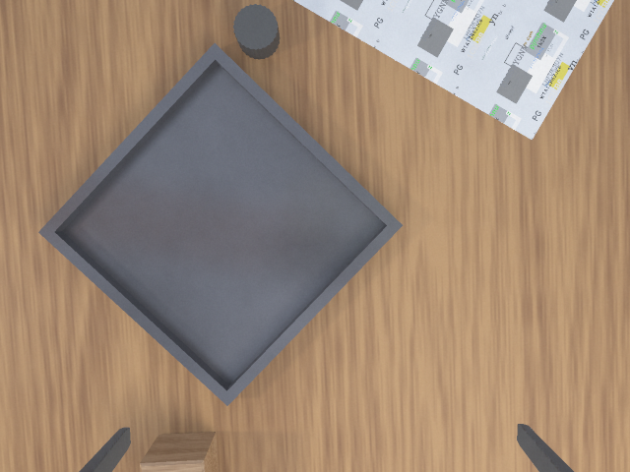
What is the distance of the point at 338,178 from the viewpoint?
0.302m

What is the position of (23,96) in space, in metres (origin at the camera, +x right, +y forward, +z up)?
(-0.191, 0.310, 0.091)

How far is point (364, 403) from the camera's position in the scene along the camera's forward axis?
0.325 m

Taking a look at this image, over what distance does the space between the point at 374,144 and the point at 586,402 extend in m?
0.230

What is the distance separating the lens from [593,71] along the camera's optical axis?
0.312 meters

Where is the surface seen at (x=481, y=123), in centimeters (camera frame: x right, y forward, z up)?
(11.1, 31.4, 7.5)

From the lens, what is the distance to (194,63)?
1.015ft

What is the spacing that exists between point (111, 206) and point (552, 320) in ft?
1.004

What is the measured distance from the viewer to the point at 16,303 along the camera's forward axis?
0.318 meters

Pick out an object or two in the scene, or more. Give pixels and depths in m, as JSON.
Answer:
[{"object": "cap", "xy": [257, 31], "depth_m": 0.289}, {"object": "tray", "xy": [220, 225], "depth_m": 0.313}]

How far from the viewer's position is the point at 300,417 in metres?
0.325

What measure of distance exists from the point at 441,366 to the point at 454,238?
3.47 inches

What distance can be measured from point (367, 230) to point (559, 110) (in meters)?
0.150

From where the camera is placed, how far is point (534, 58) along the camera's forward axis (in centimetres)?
31.1

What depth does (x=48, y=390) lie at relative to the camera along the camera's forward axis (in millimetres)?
322

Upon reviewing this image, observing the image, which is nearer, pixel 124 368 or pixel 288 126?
pixel 288 126

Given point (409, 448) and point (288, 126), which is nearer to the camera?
point (288, 126)
